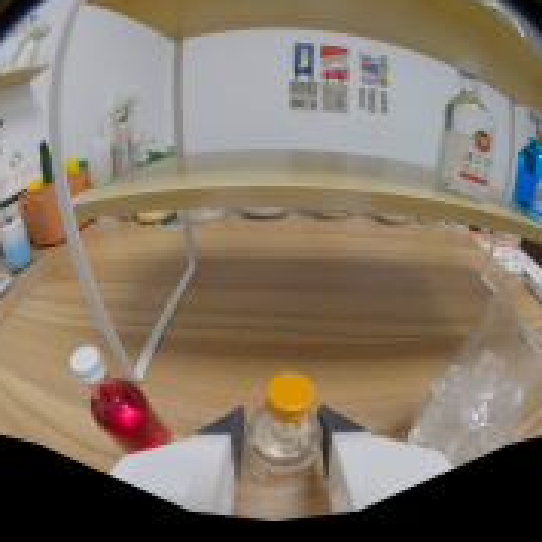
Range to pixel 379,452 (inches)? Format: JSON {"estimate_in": 2.7}
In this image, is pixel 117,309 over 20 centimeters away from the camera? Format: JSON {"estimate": true}
